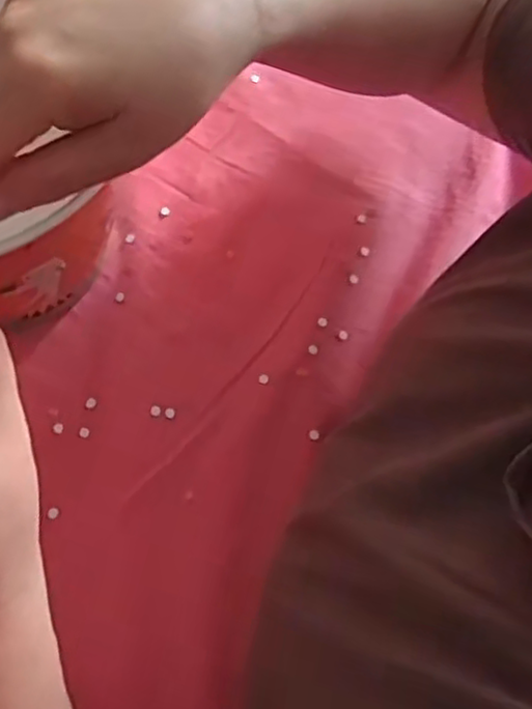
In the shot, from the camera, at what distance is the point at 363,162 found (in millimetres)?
442

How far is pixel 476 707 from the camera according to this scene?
22.2cm

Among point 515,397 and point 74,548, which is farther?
point 74,548

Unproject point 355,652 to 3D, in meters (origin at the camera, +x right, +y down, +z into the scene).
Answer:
(0.028, 0.098, 0.255)

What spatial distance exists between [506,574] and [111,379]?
212mm

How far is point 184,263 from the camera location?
1.321 ft

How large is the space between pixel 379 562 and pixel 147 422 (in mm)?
151

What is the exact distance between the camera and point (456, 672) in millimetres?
231

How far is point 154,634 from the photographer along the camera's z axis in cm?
35.0

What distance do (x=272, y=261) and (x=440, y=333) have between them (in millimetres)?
118

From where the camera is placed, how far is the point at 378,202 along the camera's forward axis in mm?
435

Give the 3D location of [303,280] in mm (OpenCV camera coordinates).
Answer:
(20, -43, 411)

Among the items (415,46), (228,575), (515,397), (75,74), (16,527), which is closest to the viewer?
(75,74)

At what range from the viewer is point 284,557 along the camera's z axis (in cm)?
30.8

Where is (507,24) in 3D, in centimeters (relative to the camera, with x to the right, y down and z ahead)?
(10.9, -15.2, 33.3)

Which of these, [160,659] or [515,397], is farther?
[160,659]

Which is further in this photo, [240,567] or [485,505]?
[240,567]

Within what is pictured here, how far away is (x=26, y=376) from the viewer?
1.196 ft

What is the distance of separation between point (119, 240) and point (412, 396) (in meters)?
0.183

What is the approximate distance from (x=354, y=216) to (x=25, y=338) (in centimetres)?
20.3

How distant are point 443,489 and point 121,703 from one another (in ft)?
0.601

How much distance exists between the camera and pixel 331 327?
40.6 cm

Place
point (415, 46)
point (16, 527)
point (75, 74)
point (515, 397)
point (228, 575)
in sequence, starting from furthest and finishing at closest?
point (228, 575), point (415, 46), point (515, 397), point (16, 527), point (75, 74)
